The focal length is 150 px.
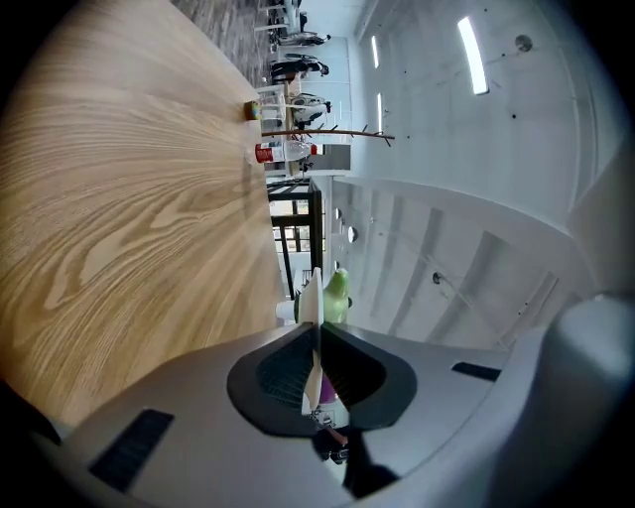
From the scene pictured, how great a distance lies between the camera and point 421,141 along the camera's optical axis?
2.67 metres

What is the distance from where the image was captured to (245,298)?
1.304 feet

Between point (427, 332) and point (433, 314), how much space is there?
0.56 meters

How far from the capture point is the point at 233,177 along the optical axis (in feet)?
1.10

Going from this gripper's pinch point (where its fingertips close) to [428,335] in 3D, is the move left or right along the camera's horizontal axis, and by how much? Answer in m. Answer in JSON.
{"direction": "right", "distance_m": 2.613}

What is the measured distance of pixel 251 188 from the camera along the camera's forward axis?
459 mm

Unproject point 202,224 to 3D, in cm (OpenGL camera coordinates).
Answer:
(-20.6, 5.0, -23.3)

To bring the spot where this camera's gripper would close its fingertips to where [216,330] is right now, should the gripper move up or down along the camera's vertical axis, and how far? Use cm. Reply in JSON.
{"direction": "down", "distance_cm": 10.6}

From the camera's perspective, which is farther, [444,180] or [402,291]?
[402,291]

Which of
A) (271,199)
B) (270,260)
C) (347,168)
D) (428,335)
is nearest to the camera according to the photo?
(270,260)

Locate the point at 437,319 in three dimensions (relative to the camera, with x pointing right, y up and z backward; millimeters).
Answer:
(2690, -1523, -2644)

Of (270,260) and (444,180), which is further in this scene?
(444,180)

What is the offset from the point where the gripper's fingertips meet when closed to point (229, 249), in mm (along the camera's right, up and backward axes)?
(-216, 59, -221)

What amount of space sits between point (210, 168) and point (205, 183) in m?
0.04

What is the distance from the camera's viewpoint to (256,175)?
1.629ft

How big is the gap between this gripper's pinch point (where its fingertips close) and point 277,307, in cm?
68.4

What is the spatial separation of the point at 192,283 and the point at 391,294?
558.8 cm

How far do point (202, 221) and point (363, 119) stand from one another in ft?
18.72

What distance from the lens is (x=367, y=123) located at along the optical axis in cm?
380.0

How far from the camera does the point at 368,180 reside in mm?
2811

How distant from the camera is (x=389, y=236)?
4.50 meters

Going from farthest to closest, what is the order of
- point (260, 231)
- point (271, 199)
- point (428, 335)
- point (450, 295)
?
point (428, 335) → point (450, 295) → point (271, 199) → point (260, 231)

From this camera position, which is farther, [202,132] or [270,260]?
[270,260]

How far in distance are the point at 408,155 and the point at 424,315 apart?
4205 mm

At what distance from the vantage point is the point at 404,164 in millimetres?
3503

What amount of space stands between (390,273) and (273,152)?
536.0 centimetres

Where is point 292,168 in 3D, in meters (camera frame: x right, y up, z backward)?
(-0.245, 0.851, -1.397)
